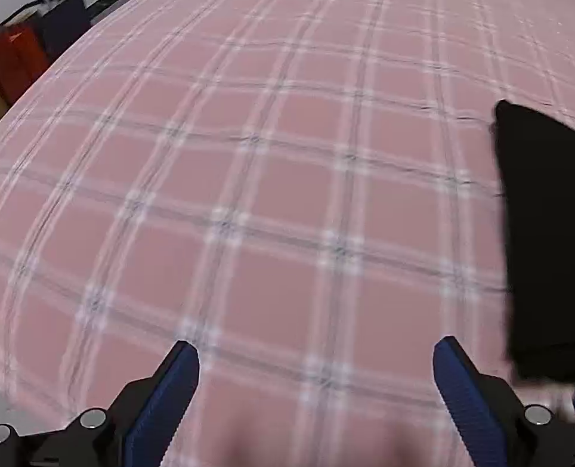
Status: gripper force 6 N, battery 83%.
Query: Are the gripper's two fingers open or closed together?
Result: The gripper's fingers are open, with a wide gap between them.
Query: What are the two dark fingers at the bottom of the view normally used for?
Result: Gripping and picking up objects
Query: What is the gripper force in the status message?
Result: 6 N
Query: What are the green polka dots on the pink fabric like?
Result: The pink fabric has no green polka dots; it has a pattern of pale crossing lines.
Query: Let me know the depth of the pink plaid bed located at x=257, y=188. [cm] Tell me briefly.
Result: Approximately 29.1 cm.
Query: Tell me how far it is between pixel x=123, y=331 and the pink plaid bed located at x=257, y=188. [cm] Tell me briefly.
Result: 15.0 cm or so.
